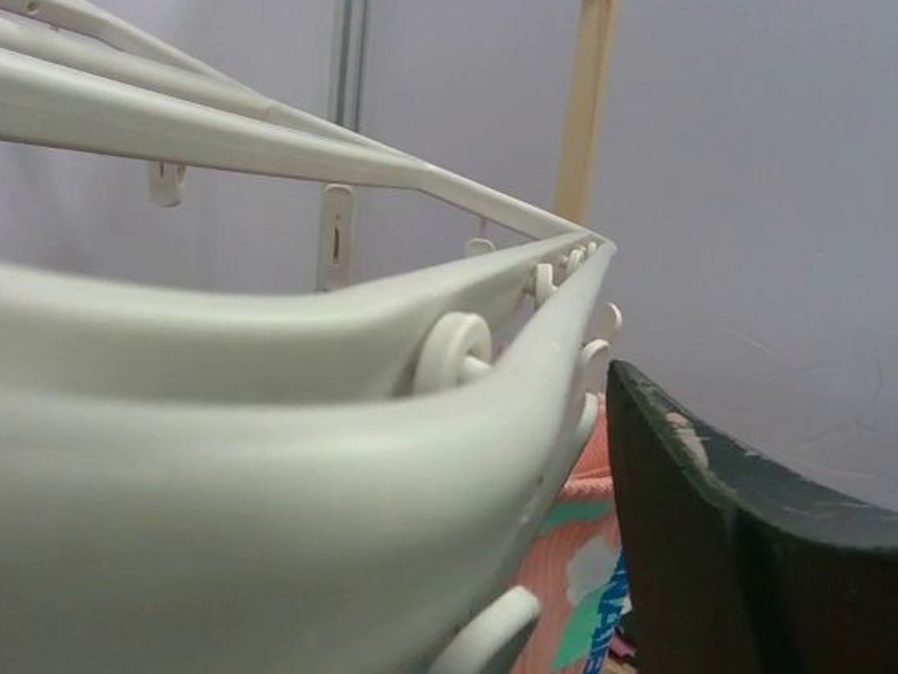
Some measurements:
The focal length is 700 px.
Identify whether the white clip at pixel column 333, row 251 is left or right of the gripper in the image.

left

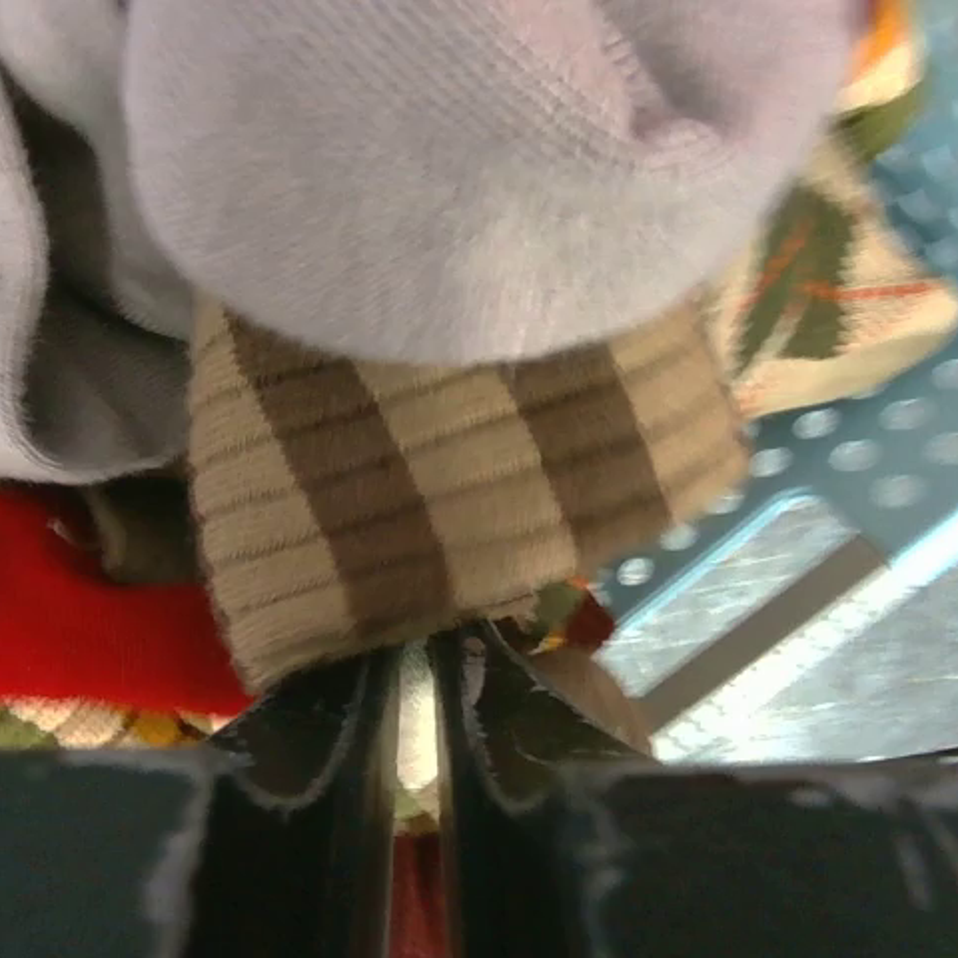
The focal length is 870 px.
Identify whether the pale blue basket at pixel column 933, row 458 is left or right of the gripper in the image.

right

